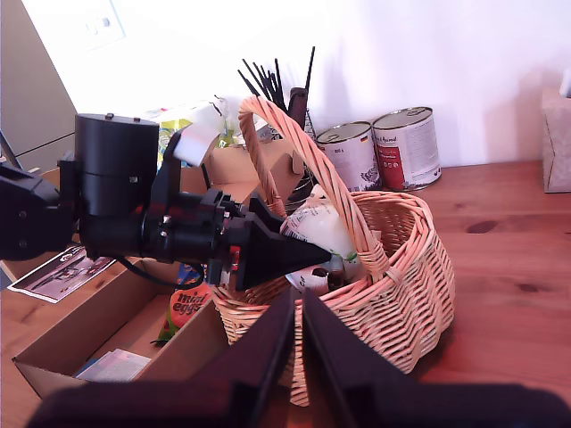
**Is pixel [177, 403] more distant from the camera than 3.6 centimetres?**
Yes.

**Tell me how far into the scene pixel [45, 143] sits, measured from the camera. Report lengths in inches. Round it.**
49

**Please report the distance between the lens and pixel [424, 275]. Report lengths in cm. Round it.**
32

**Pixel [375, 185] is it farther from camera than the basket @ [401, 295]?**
Yes.

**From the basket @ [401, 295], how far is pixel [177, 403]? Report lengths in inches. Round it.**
11

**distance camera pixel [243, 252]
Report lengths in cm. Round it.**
31

